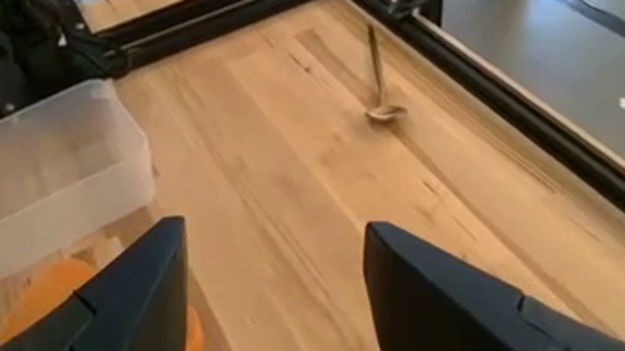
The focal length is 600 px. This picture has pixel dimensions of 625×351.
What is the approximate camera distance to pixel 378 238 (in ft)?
0.333

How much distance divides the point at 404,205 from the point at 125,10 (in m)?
0.451

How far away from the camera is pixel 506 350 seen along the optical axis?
6.8 centimetres

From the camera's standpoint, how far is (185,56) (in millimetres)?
674

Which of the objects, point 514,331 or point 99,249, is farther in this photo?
point 99,249

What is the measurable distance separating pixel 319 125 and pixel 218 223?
14.6 cm

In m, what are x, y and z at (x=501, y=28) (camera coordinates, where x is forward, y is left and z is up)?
(2.106, -0.631, 0.500)

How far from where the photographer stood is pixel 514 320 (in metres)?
0.073

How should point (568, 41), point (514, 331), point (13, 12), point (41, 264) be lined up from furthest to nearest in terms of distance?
point (568, 41) → point (13, 12) → point (41, 264) → point (514, 331)

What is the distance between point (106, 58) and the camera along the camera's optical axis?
63.1 cm

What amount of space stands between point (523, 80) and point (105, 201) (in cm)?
168.0

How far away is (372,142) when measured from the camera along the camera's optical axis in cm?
57.0

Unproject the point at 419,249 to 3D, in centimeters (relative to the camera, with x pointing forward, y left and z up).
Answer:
(9.4, -1.6, -1.1)

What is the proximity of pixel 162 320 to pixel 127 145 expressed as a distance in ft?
1.566

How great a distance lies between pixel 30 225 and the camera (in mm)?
454

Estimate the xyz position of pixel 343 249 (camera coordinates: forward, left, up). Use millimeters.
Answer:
(492, -23, -59)

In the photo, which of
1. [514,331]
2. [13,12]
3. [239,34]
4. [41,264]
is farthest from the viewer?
[239,34]

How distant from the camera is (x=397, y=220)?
50.8 centimetres

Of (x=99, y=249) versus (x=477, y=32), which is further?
(x=477, y=32)

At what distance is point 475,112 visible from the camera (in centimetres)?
59.0

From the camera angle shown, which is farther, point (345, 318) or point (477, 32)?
point (477, 32)

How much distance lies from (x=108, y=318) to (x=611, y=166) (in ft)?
1.725

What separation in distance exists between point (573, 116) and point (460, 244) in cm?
148.0
